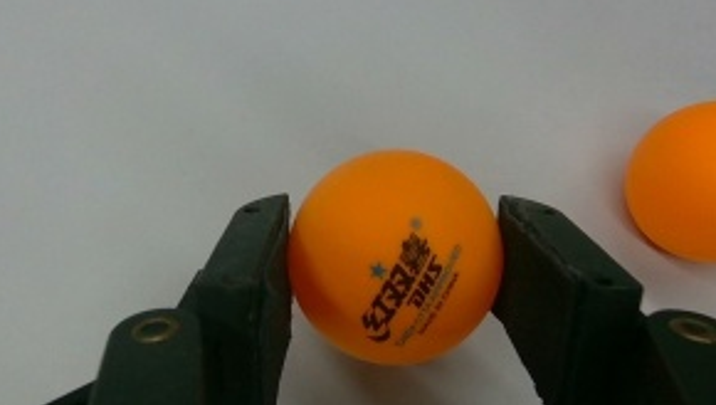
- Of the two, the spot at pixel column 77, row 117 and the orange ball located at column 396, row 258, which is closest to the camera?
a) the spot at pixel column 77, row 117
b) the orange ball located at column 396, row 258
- b) the orange ball located at column 396, row 258
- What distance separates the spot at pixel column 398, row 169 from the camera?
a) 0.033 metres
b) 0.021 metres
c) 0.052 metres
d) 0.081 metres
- d) 0.081 metres
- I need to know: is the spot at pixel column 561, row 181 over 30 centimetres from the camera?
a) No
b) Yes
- a) No
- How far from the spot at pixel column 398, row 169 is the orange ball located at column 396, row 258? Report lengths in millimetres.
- 15 millimetres
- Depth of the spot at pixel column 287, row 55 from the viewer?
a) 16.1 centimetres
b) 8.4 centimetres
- a) 16.1 centimetres
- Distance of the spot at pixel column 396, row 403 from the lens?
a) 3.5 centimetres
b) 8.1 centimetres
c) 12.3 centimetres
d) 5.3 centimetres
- c) 12.3 centimetres
